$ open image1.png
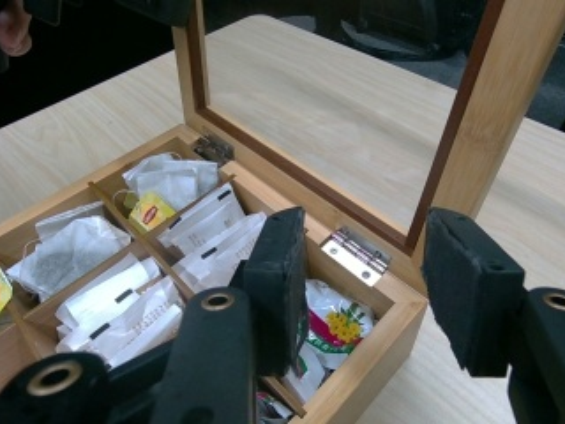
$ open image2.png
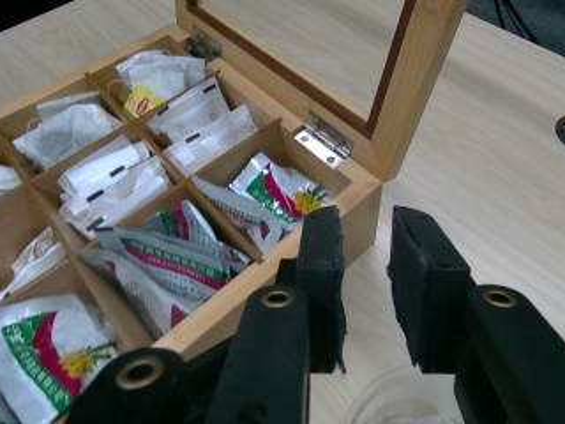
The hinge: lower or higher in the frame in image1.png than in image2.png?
lower
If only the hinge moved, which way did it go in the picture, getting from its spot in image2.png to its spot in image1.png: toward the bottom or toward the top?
toward the bottom
